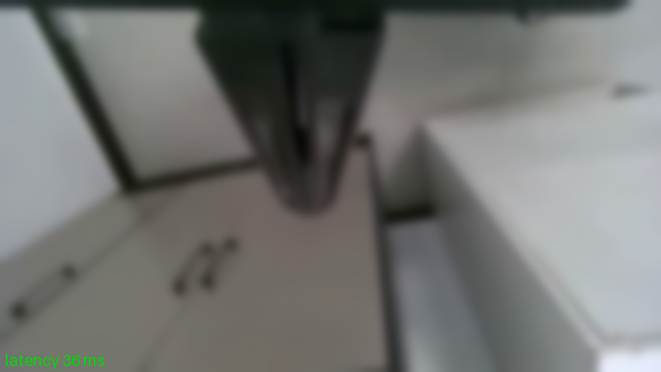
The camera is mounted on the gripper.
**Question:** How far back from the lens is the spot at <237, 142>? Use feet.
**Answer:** 4.1 feet

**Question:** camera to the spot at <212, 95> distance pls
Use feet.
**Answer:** 4.0 feet

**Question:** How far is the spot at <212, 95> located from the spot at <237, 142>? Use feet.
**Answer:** 0.6 feet

